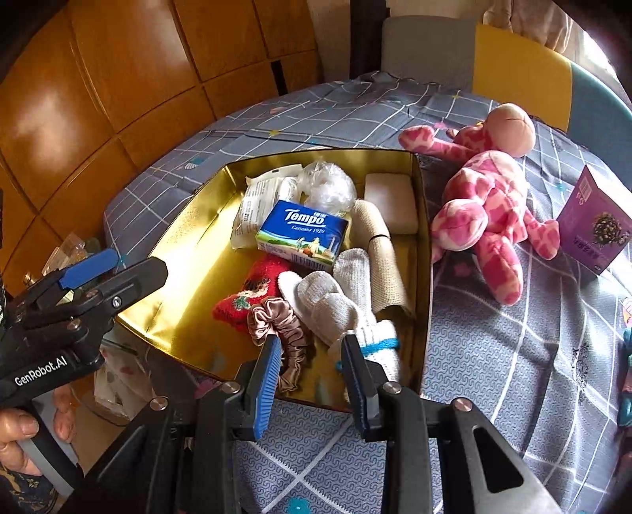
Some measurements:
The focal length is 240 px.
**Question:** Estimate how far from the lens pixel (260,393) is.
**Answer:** Roughly 0.076 metres.

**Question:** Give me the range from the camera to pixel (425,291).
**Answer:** The depth is 0.151 metres.

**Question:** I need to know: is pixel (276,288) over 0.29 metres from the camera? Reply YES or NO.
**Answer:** NO

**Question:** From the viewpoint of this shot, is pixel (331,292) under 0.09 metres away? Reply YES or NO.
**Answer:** NO

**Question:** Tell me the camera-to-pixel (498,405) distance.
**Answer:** That's 0.131 metres.

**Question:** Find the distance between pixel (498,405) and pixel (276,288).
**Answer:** Looks like 0.209 metres.

